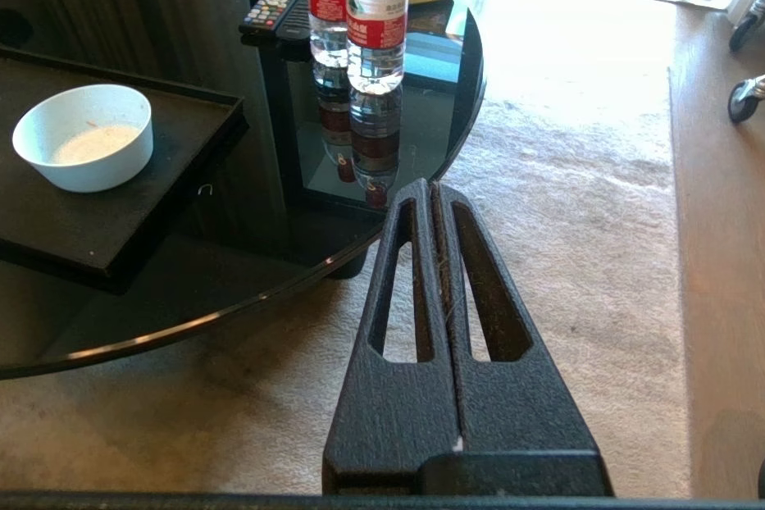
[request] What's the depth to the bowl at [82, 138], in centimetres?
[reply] 53.7 centimetres.
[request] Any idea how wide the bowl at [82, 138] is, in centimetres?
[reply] 12.2 centimetres.
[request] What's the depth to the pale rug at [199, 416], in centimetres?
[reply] 77.9 centimetres.
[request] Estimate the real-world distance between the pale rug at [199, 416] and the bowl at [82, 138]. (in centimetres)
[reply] 44.7 centimetres.
